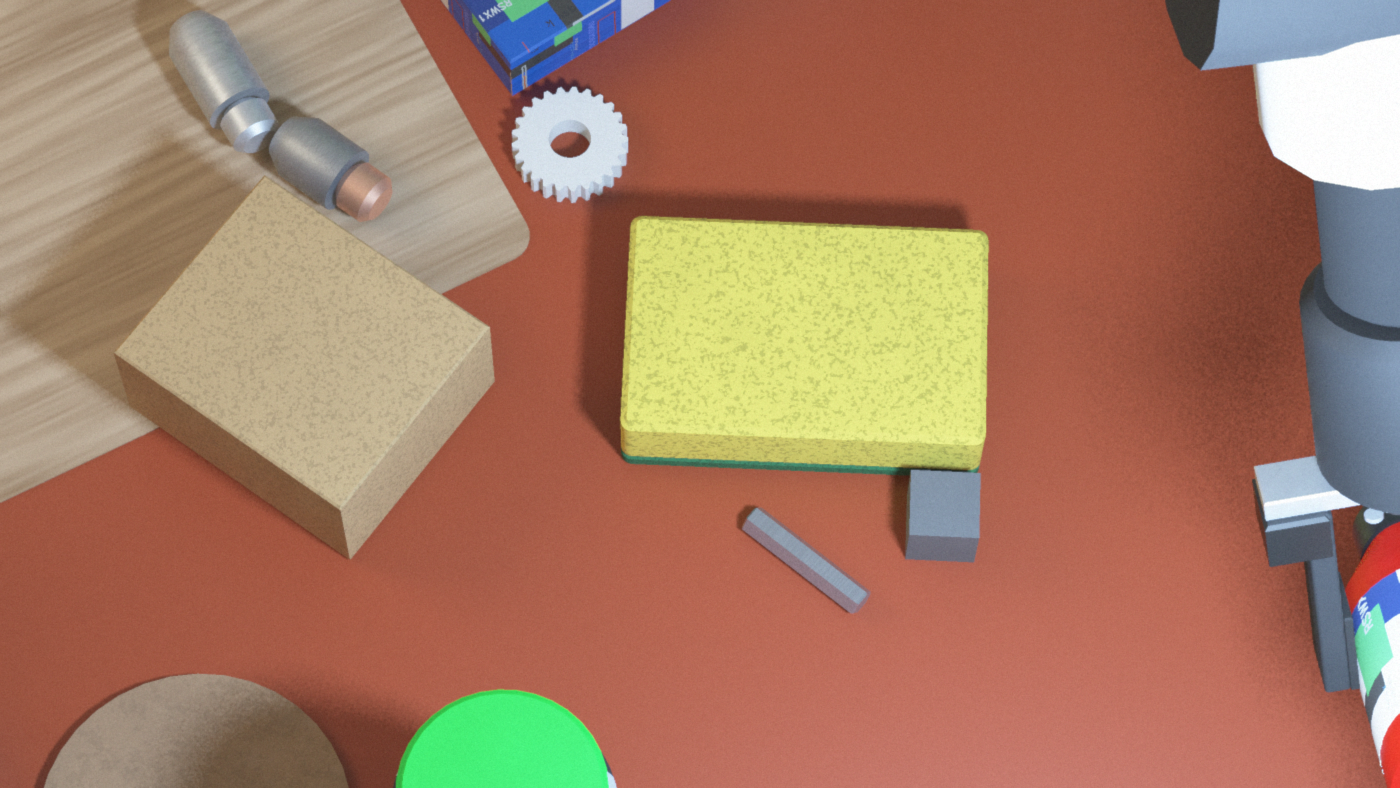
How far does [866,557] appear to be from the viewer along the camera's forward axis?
1.282 m

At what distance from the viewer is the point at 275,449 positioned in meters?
1.244

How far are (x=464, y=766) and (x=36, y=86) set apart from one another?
1.050 feet

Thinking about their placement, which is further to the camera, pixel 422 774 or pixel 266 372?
pixel 266 372

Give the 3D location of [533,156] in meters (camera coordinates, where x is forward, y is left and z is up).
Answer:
(1.325, 0.054, 0.078)

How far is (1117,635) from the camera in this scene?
4.175 feet

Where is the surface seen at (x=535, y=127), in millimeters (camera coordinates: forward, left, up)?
(1329, 54, 87)

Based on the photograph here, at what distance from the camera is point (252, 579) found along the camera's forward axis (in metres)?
1.276

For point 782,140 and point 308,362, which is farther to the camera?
point 782,140

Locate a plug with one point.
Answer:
(222, 80)

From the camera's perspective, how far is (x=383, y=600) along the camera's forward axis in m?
1.274

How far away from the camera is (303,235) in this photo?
127.3 cm

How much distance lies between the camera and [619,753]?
1.256 m

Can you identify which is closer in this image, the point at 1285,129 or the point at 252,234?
the point at 1285,129

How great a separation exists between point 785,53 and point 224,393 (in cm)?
23.1

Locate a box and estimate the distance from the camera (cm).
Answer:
[306,366], 125.5 cm

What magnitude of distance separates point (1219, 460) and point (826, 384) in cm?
13.1

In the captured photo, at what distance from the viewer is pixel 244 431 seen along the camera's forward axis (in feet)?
4.090

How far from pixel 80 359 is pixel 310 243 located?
3.59 inches
